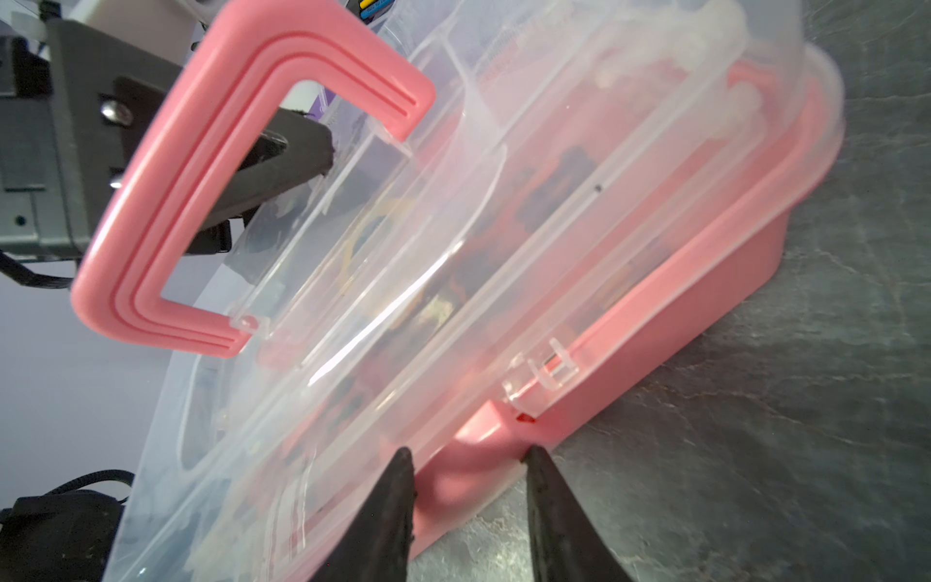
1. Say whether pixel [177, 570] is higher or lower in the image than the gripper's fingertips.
lower
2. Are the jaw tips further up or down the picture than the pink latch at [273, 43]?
down
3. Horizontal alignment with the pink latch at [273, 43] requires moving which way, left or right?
left
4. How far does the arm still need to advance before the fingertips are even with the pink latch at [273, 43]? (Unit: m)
0.023 m
